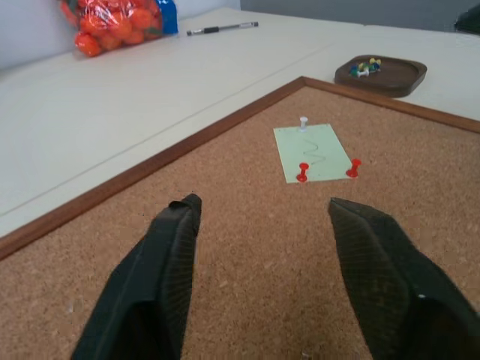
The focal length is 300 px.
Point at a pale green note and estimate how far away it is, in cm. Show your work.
Position in the image: (317, 146)
Opposite edges: (279, 156), (344, 150)
Span in pixels = sqrt((344 - 279)^2 + (156 - 150)^2) = 65 px
True span: about 5.1 cm
Distance from the camera = focal length * true span / span in pixels = 300 * 5.1 / 65 = 23.5 cm
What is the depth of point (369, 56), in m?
0.383
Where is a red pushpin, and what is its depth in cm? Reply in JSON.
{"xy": [302, 178], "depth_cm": 20.6}
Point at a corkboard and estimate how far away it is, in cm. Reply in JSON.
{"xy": [271, 299], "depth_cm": 14.1}
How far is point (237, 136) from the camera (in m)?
0.256
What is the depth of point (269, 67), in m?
0.418
